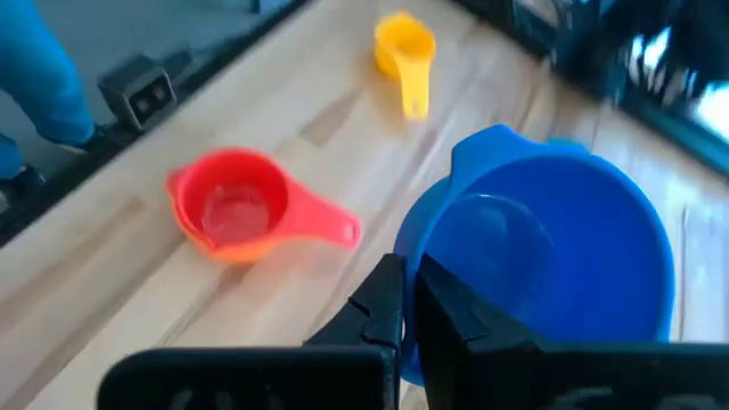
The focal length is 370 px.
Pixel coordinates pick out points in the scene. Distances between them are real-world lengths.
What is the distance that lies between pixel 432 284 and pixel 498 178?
61mm

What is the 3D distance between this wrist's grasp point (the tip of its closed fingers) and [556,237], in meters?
0.065

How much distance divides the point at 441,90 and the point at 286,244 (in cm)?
28.4

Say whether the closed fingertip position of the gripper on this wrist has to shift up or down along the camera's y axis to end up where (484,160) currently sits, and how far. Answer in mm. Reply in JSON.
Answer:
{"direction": "up", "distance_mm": 31}

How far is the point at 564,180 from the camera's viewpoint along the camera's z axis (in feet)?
0.388

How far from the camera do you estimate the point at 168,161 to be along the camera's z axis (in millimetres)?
329

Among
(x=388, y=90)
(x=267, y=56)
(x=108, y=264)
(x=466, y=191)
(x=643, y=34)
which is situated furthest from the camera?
(x=643, y=34)

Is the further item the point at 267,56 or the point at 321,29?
the point at 321,29

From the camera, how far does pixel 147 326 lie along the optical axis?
0.889 ft

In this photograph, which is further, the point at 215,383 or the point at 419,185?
the point at 419,185

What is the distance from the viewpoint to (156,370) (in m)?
0.034

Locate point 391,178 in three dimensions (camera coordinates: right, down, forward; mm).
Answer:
(21, -29, 390)

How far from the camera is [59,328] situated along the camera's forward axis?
0.838 ft

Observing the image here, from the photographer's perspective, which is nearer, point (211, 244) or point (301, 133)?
point (211, 244)

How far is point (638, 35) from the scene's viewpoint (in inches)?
19.00

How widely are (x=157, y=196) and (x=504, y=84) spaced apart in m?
0.448

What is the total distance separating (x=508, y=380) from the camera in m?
0.044

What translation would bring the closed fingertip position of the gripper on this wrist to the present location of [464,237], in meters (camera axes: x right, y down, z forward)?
(0.024, -0.007, 0.028)

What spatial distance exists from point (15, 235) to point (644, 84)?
29.03 inches

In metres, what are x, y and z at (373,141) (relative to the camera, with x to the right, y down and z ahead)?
(0.002, -0.070, 0.404)

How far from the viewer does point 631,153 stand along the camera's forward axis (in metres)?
0.530

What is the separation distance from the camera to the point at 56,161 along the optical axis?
1.002ft

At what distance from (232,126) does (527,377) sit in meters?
0.370

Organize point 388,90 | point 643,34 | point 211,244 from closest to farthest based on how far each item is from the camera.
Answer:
point 211,244, point 388,90, point 643,34

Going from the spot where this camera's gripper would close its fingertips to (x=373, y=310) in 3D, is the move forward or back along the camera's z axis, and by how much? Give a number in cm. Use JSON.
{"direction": "back", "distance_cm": 3.9}

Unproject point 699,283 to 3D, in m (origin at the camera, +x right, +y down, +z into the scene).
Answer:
(0.409, 0.097, 0.455)

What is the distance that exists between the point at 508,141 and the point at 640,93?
0.597 m
